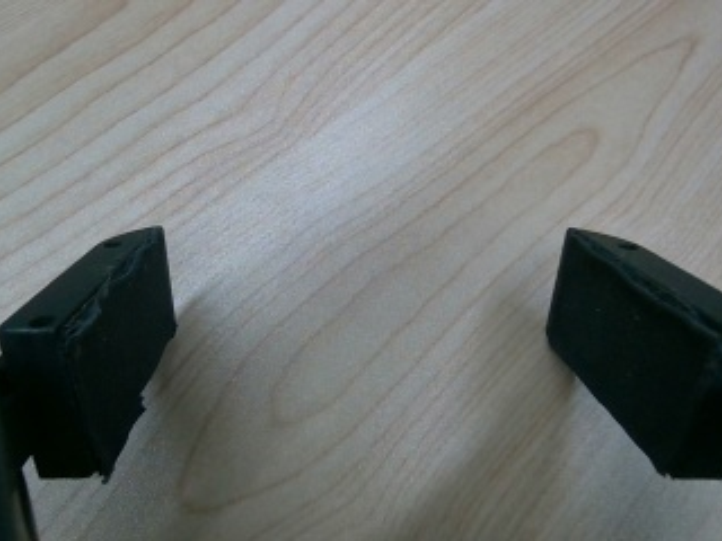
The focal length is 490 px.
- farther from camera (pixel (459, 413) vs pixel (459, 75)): pixel (459, 75)
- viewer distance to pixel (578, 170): 0.12 meters
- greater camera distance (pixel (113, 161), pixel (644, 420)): pixel (113, 161)
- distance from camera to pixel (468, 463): 0.10 meters
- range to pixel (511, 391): 0.11 meters
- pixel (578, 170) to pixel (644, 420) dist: 0.07 meters
